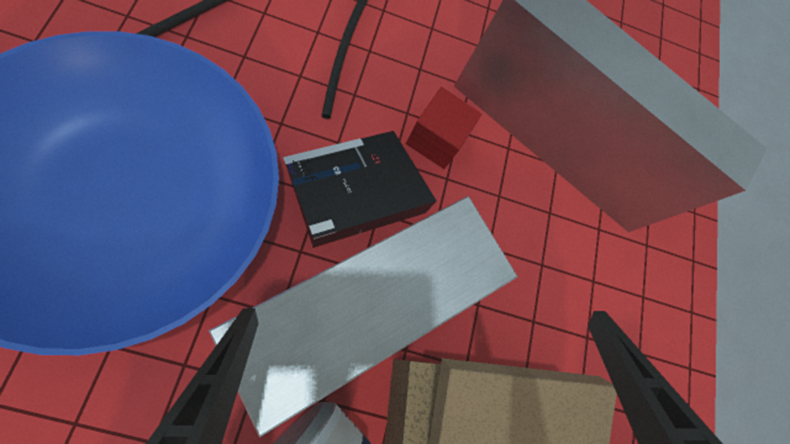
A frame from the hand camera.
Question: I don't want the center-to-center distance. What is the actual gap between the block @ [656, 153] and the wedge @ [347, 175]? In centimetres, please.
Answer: 6.5

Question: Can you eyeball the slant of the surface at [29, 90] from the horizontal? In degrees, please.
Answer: 45

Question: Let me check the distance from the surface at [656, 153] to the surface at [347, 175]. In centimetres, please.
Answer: 19.3

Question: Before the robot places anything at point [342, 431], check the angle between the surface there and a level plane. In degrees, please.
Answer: 64

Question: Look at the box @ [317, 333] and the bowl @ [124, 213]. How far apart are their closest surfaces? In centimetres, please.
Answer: 1.7

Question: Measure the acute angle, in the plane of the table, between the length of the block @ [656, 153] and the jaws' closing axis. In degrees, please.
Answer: 39

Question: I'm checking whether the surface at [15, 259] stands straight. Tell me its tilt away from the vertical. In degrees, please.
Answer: 57

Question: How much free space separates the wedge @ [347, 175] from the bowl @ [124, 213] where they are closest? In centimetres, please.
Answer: 2.2

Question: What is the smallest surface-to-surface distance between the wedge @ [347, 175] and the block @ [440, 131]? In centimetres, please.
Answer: 0.5

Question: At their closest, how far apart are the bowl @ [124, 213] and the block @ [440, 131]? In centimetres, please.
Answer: 9.2

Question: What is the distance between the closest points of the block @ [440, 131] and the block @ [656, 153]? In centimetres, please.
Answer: 2.8

